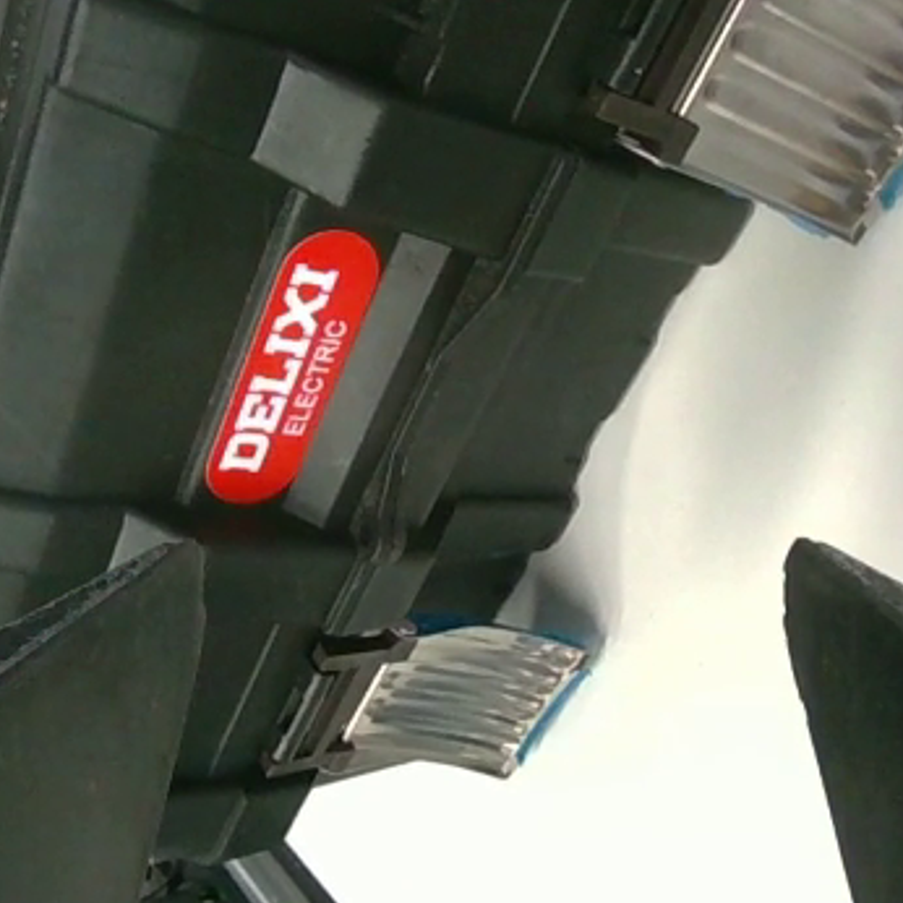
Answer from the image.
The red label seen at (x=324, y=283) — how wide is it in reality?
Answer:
2.3 centimeters.
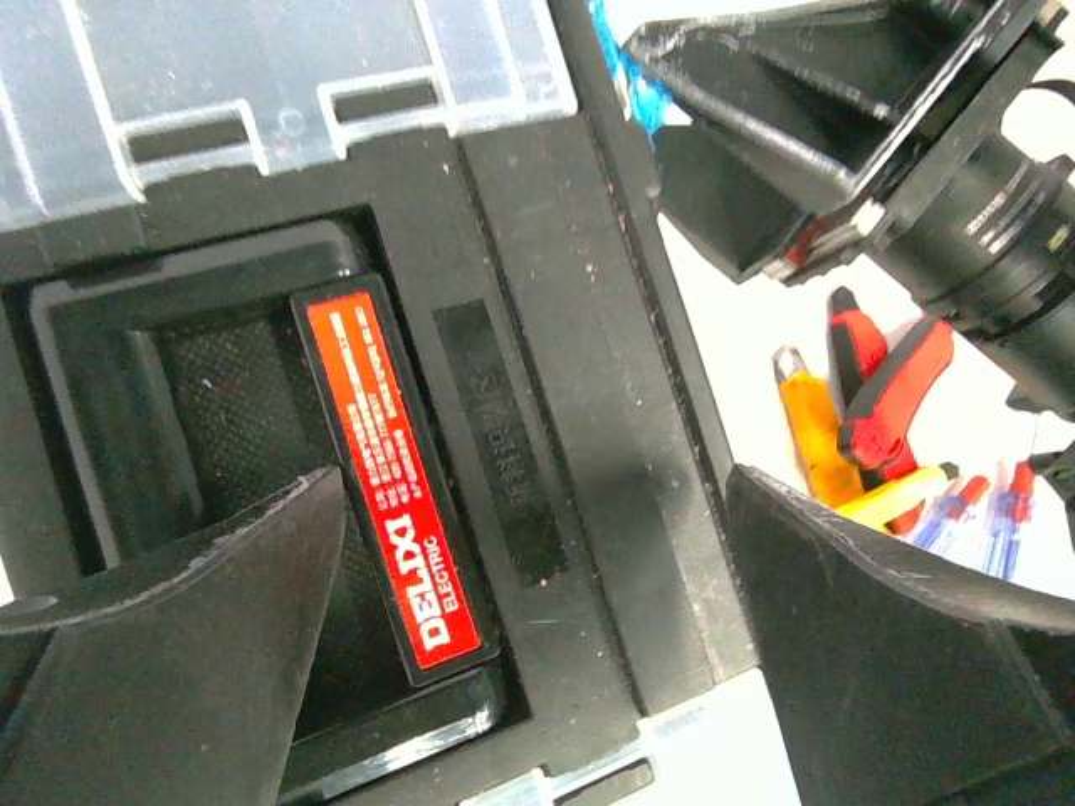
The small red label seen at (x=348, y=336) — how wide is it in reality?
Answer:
1.4 centimeters.
